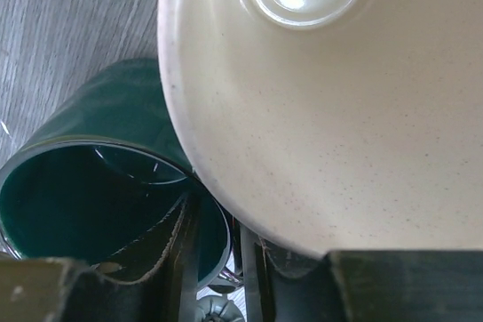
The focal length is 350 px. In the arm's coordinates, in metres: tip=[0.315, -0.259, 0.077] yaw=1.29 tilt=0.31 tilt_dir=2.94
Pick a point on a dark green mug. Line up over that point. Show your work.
Dark green mug: at (93, 190)
Where the gripper would land: (219, 199)
Offset right in the image ≈ -0.067 m
Offset up in the image ≈ -0.018 m (as if seen from straight overhead; perspective puts the point's pixel above the landing spot)
Image right, in the arm's axes = (cos(yaw), sin(yaw)) = (cos(1.29), sin(1.29)) = (0.277, 0.961)
Image up, in the arm's axes = (-sin(yaw), cos(yaw)) = (-0.961, 0.277)
Move = offset right × image right + offset up × image up = -0.067 × (0.277, 0.961) + (-0.018) × (-0.961, 0.277) = (-0.001, -0.069) m
New position = tip + move = (0.315, -0.259) + (-0.001, -0.069) = (0.314, -0.328) m
Length of the move = √((-0.001)² + (-0.069)²) = 0.069 m
Already lined up (within 0.02 m)? 0.069 ≥ 0.02, so no
